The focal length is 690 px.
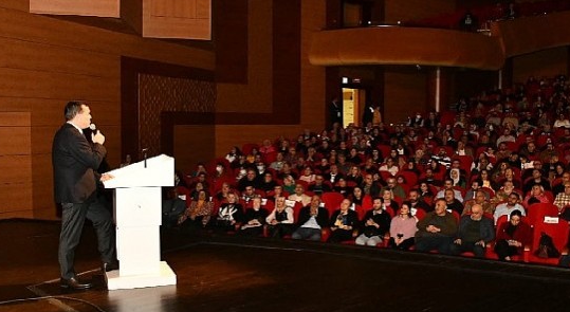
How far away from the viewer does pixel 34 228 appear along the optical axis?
221 inches

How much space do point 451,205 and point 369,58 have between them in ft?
19.0

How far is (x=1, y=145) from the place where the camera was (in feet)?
23.1

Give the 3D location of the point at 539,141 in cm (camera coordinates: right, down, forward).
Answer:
(318, -18, 855)

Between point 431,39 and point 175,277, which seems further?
point 431,39

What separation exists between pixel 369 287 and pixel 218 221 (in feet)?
10.0

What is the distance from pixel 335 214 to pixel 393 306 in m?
2.71

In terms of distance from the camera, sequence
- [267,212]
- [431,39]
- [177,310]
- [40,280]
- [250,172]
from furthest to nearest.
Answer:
[431,39] > [250,172] > [267,212] > [40,280] > [177,310]

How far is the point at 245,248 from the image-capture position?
478 cm

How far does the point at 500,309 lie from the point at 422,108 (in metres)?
11.5

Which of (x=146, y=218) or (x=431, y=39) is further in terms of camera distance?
(x=431, y=39)

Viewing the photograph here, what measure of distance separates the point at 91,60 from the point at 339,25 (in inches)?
192

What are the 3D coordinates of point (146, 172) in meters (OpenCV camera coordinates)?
(-0.72, 0.09, 3.58)

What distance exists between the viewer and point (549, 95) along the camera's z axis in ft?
38.6

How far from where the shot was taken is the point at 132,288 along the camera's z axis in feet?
11.7

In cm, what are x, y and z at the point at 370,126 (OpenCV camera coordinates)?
(137, -47, 1097)

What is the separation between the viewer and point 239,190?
771cm

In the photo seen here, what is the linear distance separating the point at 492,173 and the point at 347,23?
6.40 m

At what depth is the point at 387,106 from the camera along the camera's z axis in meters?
13.7

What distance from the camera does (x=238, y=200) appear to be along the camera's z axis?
6565 mm

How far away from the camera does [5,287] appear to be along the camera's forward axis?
11.9ft

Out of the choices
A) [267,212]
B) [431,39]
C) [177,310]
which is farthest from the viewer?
[431,39]

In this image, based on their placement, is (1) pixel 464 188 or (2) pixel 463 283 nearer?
(2) pixel 463 283
